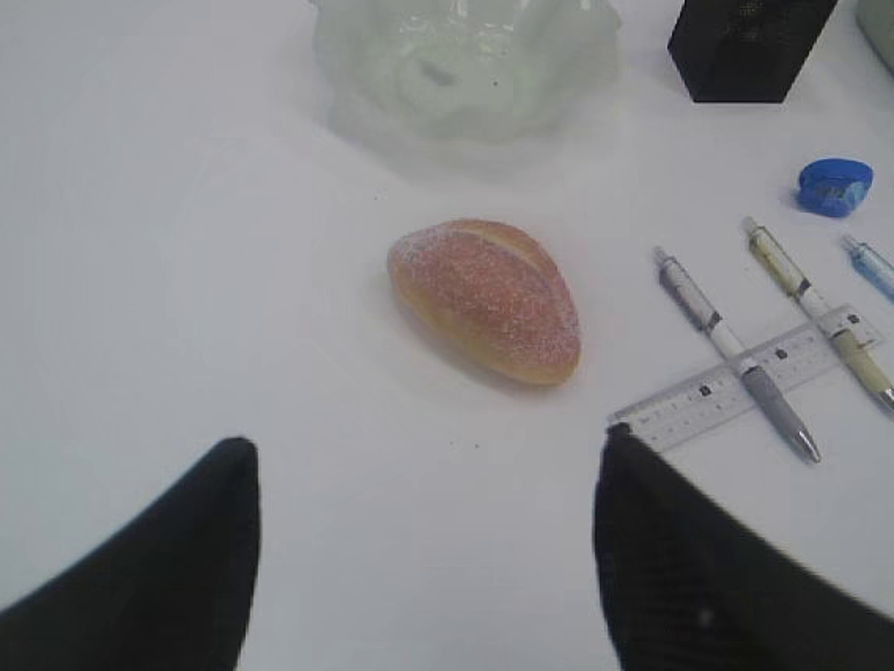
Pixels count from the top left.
With the gripper as reference, the bread at 487,295 sits to the right.
